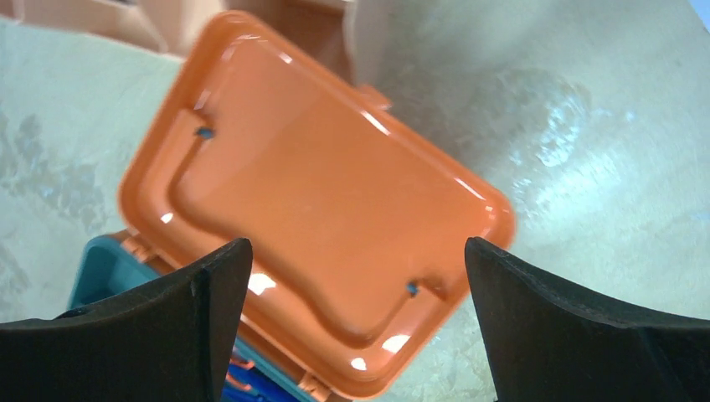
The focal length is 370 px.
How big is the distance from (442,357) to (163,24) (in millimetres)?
365

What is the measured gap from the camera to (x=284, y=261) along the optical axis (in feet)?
0.795

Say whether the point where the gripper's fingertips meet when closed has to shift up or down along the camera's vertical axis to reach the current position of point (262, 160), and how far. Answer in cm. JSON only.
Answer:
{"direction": "up", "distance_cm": 4.6}

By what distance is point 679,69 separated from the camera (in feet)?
0.746

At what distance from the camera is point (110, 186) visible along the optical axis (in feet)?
1.300

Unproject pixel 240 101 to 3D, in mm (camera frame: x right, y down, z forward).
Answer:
(-79, -69, 236)

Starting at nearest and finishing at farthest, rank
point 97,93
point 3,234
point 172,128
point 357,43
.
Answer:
point 357,43 → point 172,128 → point 97,93 → point 3,234

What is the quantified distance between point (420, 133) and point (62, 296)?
51.7 centimetres

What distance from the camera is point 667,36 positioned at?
22.4 centimetres

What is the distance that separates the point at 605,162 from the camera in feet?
0.835

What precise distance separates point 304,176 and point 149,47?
0.590 feet

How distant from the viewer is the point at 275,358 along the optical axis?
0.758 ft

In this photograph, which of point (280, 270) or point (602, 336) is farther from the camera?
point (280, 270)

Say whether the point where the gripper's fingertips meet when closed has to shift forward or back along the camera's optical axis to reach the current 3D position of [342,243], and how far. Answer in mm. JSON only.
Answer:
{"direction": "forward", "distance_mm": 85}

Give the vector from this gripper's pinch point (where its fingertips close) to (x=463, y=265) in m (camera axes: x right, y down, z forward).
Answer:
(0.063, 0.020, 0.070)

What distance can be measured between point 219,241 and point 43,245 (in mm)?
382

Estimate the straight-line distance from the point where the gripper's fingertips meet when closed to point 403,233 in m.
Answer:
0.082

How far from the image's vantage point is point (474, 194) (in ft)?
0.709

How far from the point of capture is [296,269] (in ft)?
0.794

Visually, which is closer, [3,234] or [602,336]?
[602,336]

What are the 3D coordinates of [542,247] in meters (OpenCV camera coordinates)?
(0.142, 0.032, 0.284)

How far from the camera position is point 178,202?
248 mm

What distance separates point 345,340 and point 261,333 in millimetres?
54

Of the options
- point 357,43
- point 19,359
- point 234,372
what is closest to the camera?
point 19,359

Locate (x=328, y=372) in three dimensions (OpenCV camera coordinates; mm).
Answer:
(-21, 106, 233)

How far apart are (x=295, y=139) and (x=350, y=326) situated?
5.00 inches
